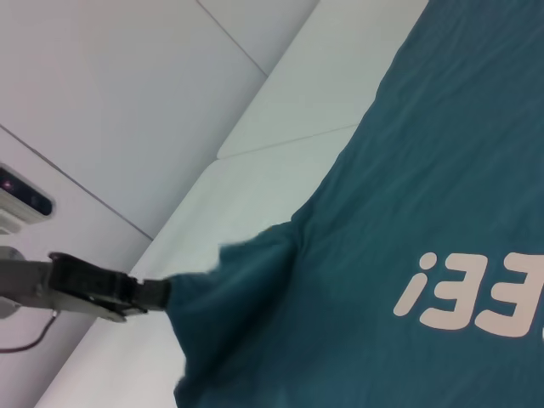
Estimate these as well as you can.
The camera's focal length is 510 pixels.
Q: Check if the surface at (x=63, y=166) is closer to camera than the surface at (x=389, y=104).
A: No
Q: From where this photo was taken, how far away is the surface at (x=422, y=234)? Report lengths in cm. Digits only.
A: 38.5
Q: Guess how far the surface at (x=382, y=72) is from the lens. Report lengths in cm. Digits only.
A: 62.3
Q: Guess how far the surface at (x=485, y=230) is from the lens. Report lengths in cm. Digits only.
A: 34.5
